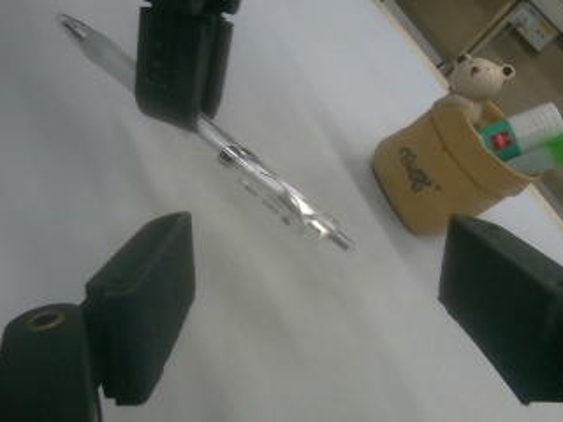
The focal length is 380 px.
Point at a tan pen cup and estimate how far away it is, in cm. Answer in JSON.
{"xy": [442, 178], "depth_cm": 23.7}
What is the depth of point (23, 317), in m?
0.062
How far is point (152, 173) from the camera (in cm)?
19.0
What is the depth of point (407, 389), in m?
0.193
